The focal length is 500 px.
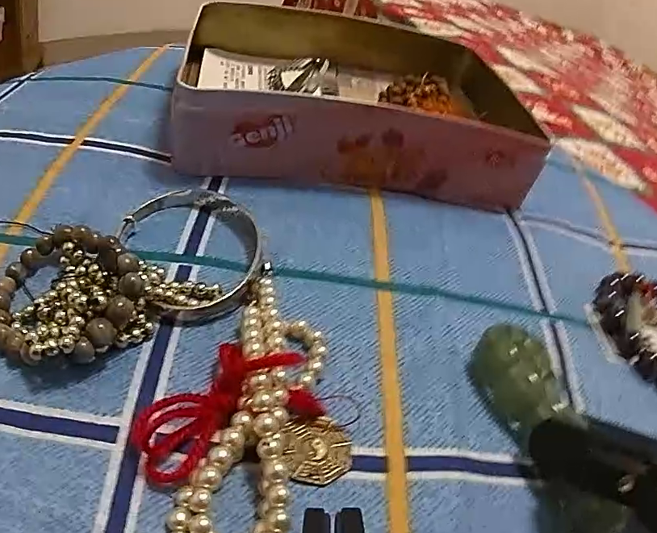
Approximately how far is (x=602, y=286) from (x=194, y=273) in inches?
7.96

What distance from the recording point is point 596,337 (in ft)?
0.693

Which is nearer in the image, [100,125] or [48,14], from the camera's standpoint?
[100,125]

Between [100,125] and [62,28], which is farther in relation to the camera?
[62,28]

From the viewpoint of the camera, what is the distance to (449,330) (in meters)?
0.189

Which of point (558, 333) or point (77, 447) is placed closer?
point (77, 447)

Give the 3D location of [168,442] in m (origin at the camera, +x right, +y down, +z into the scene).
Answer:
(-0.045, 0.047, 0.127)

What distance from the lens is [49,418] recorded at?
126 millimetres

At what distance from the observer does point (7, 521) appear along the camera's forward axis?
9.8 centimetres

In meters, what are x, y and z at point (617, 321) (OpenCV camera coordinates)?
(0.141, 0.019, 0.214)

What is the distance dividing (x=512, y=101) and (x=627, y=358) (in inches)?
6.86

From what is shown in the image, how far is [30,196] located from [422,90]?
22.5 cm

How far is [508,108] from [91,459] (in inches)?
11.81

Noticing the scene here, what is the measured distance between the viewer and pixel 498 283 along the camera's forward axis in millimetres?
220

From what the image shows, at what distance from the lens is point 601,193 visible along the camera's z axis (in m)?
0.320

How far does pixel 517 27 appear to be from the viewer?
1.017 meters

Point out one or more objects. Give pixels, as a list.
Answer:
- pearl necklace (240, 453)

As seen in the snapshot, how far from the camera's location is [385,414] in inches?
6.04
